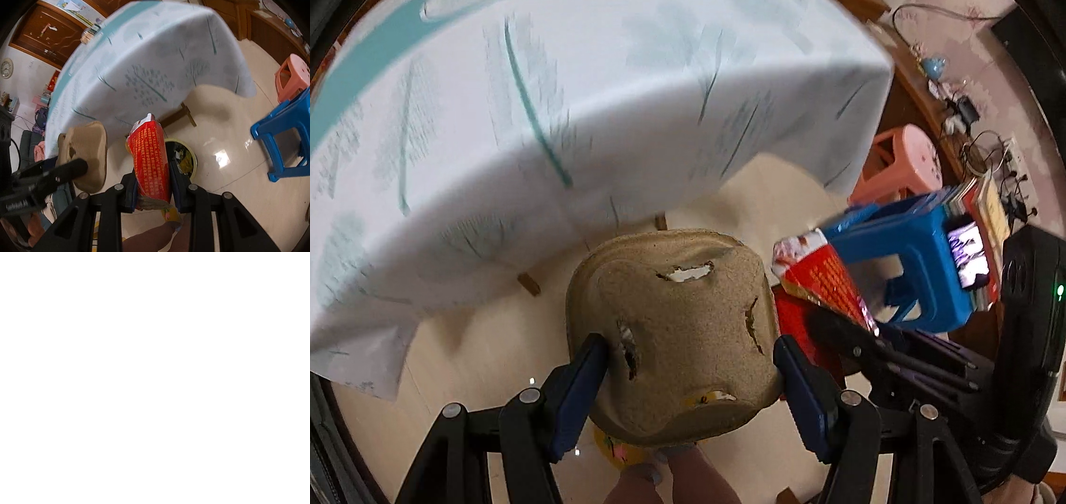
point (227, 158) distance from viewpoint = 61 centimetres
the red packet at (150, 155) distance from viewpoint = 10 centimetres
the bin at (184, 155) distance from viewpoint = 61 centimetres
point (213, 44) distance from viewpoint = 16 centimetres
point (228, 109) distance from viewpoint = 65 centimetres
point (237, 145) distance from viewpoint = 59 centimetres
